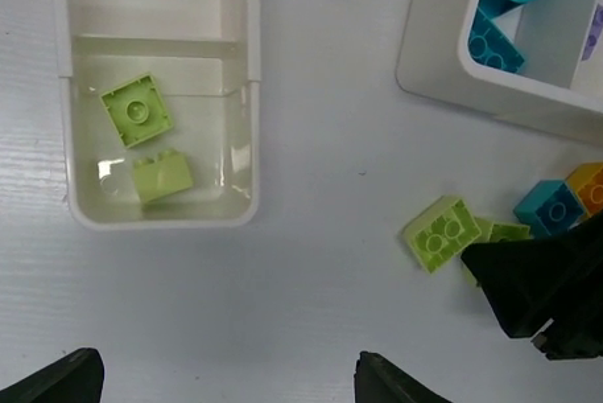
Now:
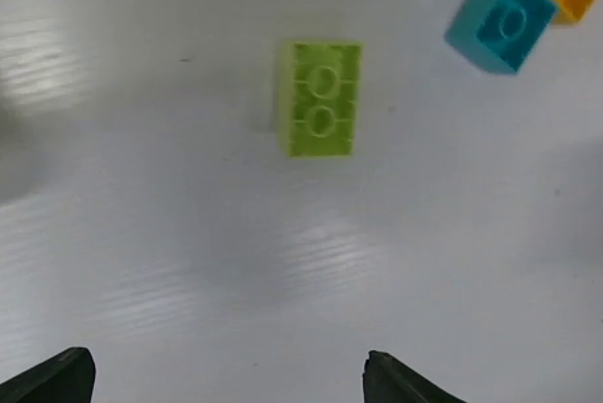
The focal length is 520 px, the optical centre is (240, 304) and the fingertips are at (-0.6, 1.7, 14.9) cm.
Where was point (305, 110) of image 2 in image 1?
[429, 235]
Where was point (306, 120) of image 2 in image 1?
[427, 241]
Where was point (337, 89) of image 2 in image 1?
[458, 235]
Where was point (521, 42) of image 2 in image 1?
[562, 224]
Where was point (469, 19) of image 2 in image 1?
[531, 203]
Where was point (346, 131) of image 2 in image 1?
[446, 255]
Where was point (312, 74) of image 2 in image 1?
[448, 223]
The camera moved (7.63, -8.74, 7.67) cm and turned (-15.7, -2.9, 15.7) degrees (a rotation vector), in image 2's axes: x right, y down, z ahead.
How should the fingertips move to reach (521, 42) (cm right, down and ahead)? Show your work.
Same point in image 1: (562, 224)
Lens distortion: small
Corrected for the turn = (562, 224) rotated by (15.7, 2.9, -15.7) degrees = (579, -42)
Shift in y = -42 - 42 = -84 px
Pixels from centre = -42 - 304 = -346 px
Depth = (focal length * move down - pixels from centre * move ahead) / shift = (520 * (-8.74) - (-346) * 7.67) / (-84) = (-4544.8 - (-2653.82)) / (-84) = -1890.98 / (-84) = 22.5 cm
Right of the camera ≈ 12.4 cm
Down from the camera ≈ -11.5 cm
From the fingertips = (right, down, depth) - fingertips = (12.4, -11.5, 22.5) - (-0.6, 1.7, 14.9) = (13.0, -13.2, 7.6) cm
Is that point where the fingertips would close? no
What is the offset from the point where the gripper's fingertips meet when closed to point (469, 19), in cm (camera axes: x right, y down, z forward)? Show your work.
Same point in image 1: (531, 203)
Lens distortion: small
Corrected for the turn = (531, 203) rotated by (15.7, 2.9, -15.7) degrees = (540, -57)
Shift in y = -57 - 19 = -76 px
Pixels from centre = -57 - 304 = -361 px
Depth = (focal length * move down - pixels from centre * move ahead) / shift = (520 * (-8.74) - (-361) * 7.67) / (-76) = (-4544.8 - (-2768.87)) / (-76) = -1775.93 / (-76) = 23.4 cm
Right of the camera ≈ 10.4 cm
Down from the camera ≈ -13.1 cm
From the fingertips = (right, down, depth) - fingertips = (10.4, -13.1, 23.4) - (-0.6, 1.7, 14.9) = (11.0, -14.8, 8.5) cm
Is that point where the fingertips would close? no
